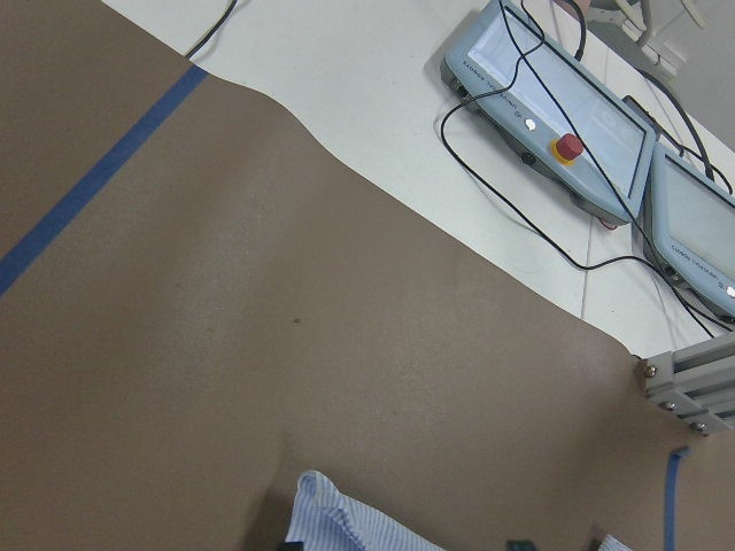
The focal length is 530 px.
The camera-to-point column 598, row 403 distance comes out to 36 cm.
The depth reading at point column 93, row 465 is 21 cm.
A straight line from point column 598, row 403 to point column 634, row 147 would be 48 cm long.
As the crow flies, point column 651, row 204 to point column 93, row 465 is 69 cm.
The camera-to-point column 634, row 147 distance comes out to 71 cm.
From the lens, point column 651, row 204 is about 68 cm away.
